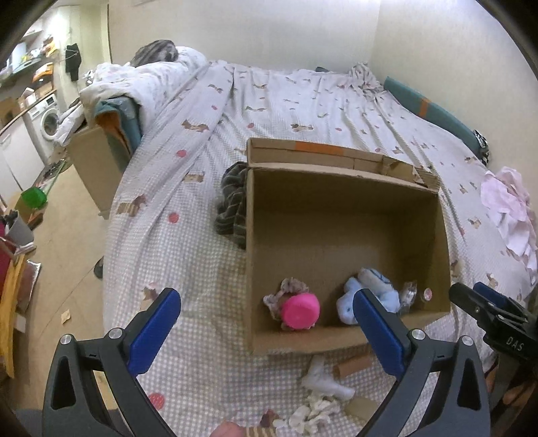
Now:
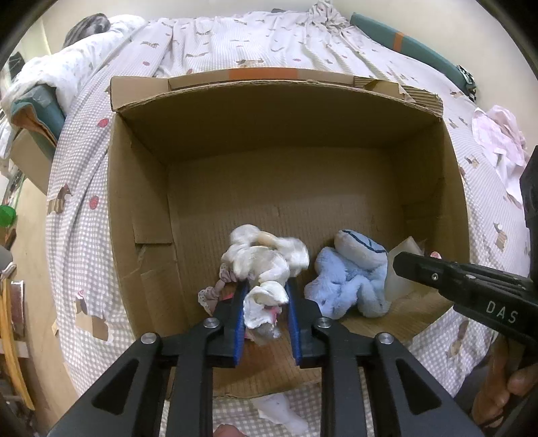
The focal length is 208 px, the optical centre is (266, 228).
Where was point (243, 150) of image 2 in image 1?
[306, 207]
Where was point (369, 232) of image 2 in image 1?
[380, 271]
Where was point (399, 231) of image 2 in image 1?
[399, 274]
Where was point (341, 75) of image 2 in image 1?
[373, 154]
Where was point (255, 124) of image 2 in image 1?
[321, 194]
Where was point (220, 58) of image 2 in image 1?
[277, 119]
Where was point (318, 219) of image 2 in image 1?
[347, 259]
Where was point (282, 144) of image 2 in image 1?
[330, 207]
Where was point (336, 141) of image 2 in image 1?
[364, 209]
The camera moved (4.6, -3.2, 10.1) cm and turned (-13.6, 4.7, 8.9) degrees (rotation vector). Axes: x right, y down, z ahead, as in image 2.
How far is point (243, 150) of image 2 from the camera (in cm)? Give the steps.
In image 1: (306, 207)
Lens distortion: too large to triangulate
Depth ≈ 19.4 cm
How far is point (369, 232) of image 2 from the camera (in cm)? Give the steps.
In image 1: (380, 271)
Lens distortion: too large to triangulate
Depth ≈ 21.5 cm
